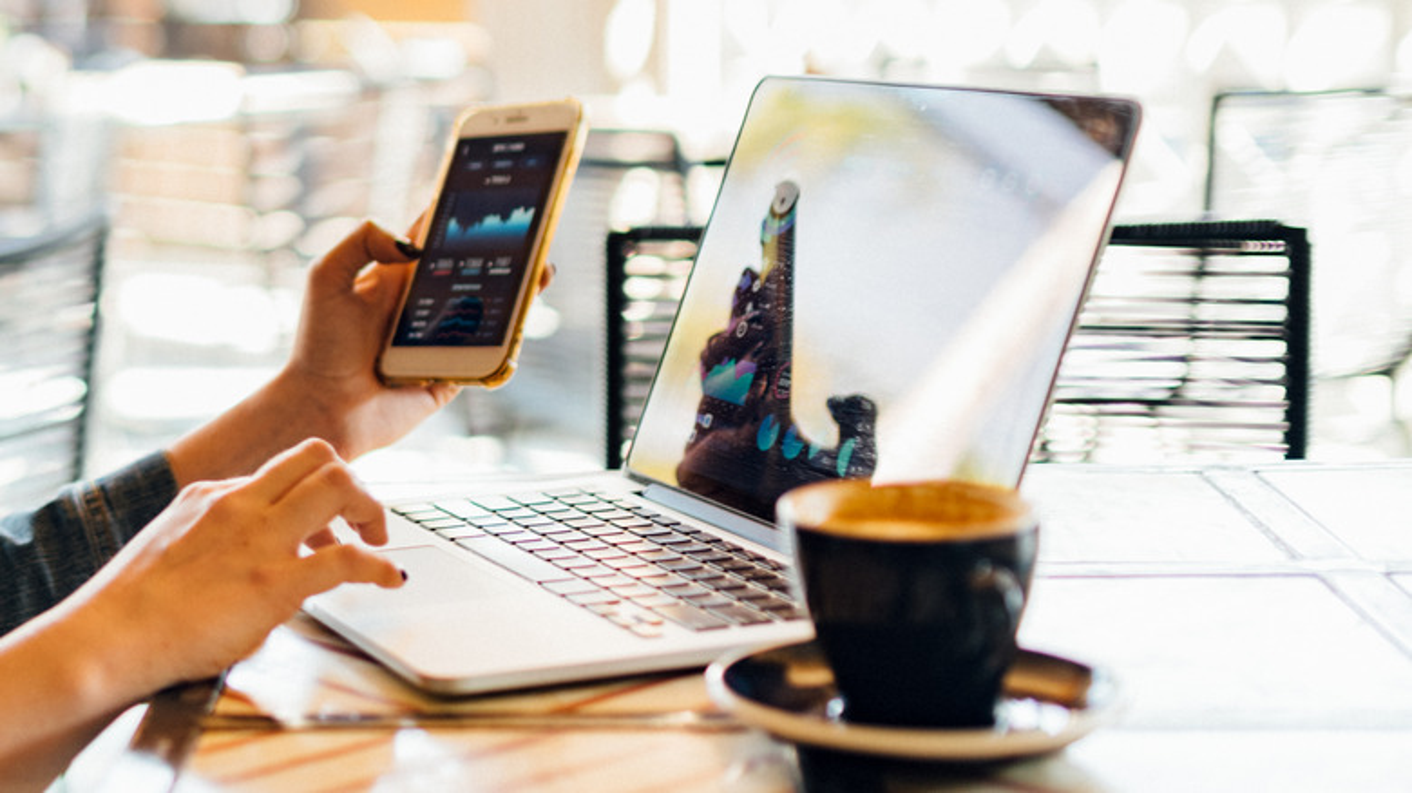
- Tell me which of point (1269,363) and the laptop at (777,382) is more distant from the lens.
= point (1269,363)
- depth of the laptop keyboard
(in centimeters) Digits only.
= 87.6
- the depth at the espresso cup at (913,594)? (in centimeters) Digits only.
= 65.6
